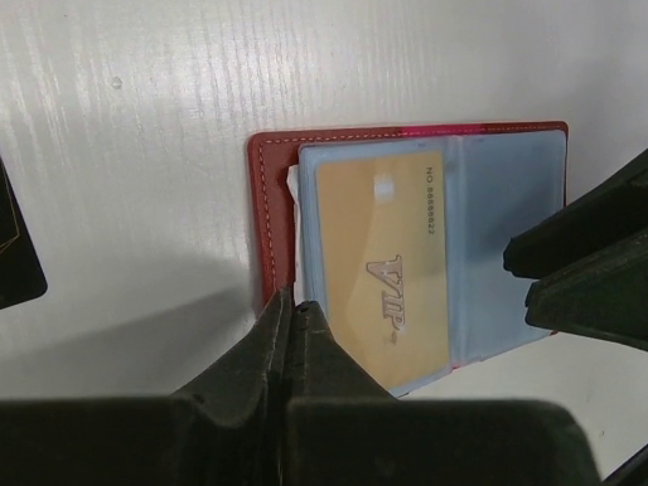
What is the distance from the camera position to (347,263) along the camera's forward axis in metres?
0.165

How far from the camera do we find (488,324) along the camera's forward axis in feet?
0.687

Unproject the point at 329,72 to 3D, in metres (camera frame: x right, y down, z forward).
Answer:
(0.002, -0.057, 0.164)

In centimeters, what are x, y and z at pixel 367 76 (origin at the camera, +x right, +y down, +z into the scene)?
(1.5, -5.8, 17.2)

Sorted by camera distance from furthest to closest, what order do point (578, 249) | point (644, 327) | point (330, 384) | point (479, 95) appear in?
point (479, 95)
point (578, 249)
point (644, 327)
point (330, 384)

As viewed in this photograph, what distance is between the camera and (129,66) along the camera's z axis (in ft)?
0.432

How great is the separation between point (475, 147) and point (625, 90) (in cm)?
13.0

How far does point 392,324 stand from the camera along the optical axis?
0.585ft

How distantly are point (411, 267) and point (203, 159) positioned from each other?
8.3 cm

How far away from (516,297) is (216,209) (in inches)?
5.46

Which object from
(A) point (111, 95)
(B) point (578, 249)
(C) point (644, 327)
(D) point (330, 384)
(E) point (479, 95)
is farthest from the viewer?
(E) point (479, 95)

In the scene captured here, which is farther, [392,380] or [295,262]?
[392,380]

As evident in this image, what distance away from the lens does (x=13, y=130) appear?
12.0cm

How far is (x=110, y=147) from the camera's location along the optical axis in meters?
0.132

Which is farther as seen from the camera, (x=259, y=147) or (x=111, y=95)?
(x=259, y=147)

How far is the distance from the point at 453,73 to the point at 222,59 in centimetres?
9.5

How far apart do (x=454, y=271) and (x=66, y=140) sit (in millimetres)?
140

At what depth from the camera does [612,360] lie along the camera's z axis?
0.967ft

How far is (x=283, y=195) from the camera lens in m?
0.158

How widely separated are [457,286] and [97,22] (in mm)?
149

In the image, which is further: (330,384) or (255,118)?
(255,118)

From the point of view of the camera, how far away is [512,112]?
215 millimetres

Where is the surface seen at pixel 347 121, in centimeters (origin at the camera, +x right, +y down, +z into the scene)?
(0.8, -4.2, 17.0)
